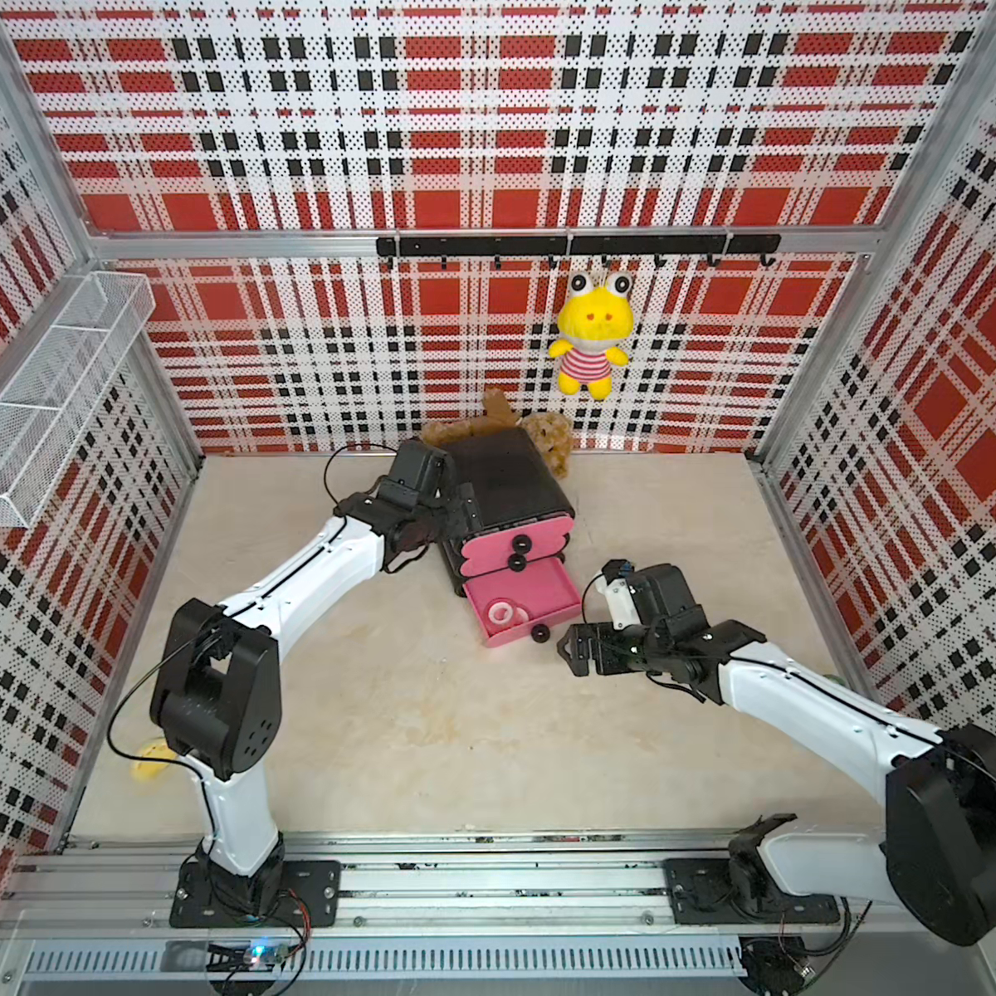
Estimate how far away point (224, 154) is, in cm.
83.3
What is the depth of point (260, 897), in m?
0.66
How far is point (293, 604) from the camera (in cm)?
53.1
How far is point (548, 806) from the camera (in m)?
0.83
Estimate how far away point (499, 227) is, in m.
0.92
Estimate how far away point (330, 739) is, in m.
0.88
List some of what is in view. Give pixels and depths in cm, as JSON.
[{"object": "top pink drawer", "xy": [552, 527], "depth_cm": 90.6}, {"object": "black drawer cabinet", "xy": [511, 485], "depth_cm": 97.1}, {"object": "yellow frog plush toy", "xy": [595, 317], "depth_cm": 93.5}, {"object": "black hook rail", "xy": [497, 246], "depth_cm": 90.3}, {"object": "white wire mesh basket", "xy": [2, 476], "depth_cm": 69.7}, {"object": "aluminium base rail", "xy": [407, 908], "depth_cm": 74.2}]
